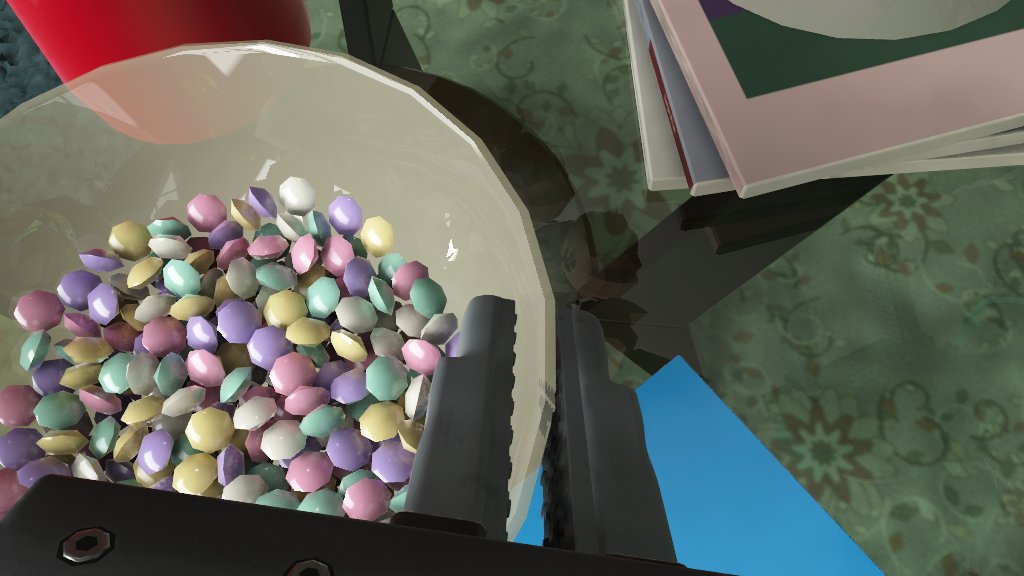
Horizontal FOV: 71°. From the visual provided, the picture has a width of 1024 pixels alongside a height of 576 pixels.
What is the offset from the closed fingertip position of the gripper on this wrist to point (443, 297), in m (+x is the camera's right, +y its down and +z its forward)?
(-0.021, -0.010, 0.016)

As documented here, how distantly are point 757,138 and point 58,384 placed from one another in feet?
0.754

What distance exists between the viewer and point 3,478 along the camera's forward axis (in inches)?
6.74

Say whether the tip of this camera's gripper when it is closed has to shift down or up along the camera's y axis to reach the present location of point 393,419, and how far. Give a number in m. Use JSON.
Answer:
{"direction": "down", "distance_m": 0.019}

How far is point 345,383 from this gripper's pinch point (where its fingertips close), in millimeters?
46

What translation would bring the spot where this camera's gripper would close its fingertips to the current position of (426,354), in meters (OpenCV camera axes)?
(-0.024, 0.004, 0.006)

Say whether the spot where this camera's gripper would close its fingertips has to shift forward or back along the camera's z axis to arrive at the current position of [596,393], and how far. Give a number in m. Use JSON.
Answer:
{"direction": "back", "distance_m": 0.036}

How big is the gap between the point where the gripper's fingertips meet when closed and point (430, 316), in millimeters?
28

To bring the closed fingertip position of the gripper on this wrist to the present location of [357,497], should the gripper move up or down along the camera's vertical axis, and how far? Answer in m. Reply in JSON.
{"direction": "down", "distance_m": 0.035}

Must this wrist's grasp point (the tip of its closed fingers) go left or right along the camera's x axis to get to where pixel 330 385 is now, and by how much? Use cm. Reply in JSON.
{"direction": "left", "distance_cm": 4.9}

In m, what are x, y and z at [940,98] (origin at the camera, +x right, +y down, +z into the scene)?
(0.153, -0.068, 0.256)

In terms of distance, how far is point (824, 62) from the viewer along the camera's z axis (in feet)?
0.871

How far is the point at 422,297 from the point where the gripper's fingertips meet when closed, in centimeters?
3.0

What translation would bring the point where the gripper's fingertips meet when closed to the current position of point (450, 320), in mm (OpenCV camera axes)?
(-19, -4, 11)

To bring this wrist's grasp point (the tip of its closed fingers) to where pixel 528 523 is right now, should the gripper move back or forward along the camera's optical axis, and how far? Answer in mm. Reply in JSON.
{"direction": "forward", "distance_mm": 65}

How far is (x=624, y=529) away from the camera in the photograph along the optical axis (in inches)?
3.88

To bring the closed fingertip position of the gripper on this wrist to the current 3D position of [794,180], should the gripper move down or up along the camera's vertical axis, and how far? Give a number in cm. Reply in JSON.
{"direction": "up", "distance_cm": 5.0}

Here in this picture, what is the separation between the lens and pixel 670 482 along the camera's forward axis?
231 millimetres

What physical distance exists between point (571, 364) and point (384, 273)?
7.0cm

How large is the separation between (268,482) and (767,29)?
0.778 feet
